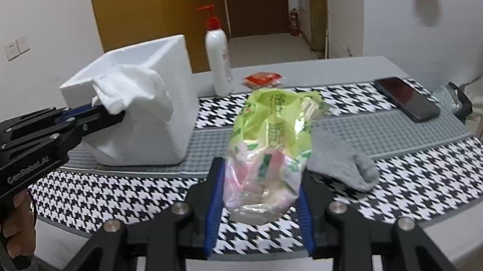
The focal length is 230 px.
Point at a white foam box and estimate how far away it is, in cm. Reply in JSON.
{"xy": [154, 141], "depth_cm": 31.1}
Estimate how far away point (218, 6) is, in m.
3.144
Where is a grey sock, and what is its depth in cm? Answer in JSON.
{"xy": [341, 165], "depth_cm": 26.7}
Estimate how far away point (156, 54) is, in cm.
30.5
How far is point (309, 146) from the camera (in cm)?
11.0
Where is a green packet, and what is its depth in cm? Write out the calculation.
Pixel: (273, 142)
Opposite edges: (229, 141), (305, 167)
Size in the image = √((305 - 229)² + (167 - 141)²) = 80 px
Physical size ≈ 3.9 cm
Depth = focal length · physical size / size in the image = 230 · 3.9 / 80 = 11.2 cm
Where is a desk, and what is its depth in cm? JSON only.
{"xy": [429, 168], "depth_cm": 25.9}
